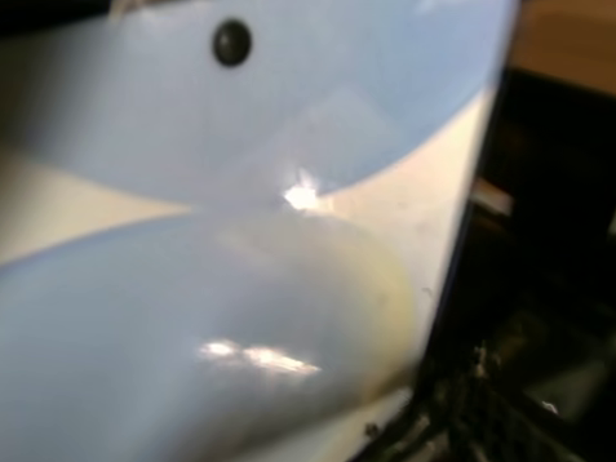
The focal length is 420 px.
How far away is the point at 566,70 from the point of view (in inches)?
3.82

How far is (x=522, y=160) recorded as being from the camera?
0.394 ft

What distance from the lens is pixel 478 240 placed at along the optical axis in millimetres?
143

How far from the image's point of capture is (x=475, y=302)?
128 mm

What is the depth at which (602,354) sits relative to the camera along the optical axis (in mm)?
113

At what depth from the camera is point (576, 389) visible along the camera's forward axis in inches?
4.40

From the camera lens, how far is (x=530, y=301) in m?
0.126

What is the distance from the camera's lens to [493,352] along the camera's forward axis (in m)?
0.117

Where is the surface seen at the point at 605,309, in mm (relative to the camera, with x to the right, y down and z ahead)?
(83, 22, 124)

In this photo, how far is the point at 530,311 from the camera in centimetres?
12.4
